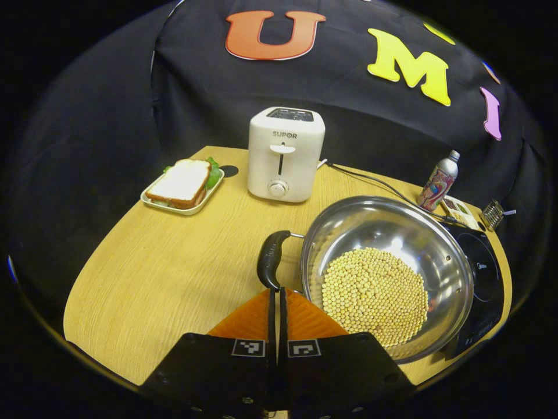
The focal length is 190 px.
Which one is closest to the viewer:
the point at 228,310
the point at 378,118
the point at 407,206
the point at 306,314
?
the point at 306,314

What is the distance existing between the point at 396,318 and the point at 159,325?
30.8 centimetres

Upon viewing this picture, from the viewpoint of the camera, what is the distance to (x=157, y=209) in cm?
29.0

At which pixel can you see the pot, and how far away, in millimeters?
(411,233), 256 millimeters

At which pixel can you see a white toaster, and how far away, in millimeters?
[285,154], 268 millimeters

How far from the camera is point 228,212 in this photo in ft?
1.012

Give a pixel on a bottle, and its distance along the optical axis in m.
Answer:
(439,180), 0.310 m

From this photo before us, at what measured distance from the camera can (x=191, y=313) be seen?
16.9cm

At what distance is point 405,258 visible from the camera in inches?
10.05

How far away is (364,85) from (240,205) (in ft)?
1.805

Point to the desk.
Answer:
[156, 279]

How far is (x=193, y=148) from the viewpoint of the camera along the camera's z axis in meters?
0.582

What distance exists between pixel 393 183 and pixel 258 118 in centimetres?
40.8

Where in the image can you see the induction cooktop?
(484, 273)

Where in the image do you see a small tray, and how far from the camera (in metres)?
[188, 211], 0.279 metres

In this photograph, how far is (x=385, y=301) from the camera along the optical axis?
19.9 cm

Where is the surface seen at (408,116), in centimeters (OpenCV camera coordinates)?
(43.7, -36.2, 43.6)

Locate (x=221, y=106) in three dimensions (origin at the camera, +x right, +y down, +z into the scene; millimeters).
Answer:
(-184, -369, 484)

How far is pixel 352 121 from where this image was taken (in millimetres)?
492

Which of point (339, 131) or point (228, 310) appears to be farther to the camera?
point (339, 131)

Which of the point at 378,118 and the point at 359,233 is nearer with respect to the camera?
the point at 359,233

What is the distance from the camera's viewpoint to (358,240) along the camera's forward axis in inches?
10.68

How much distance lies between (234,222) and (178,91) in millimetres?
560
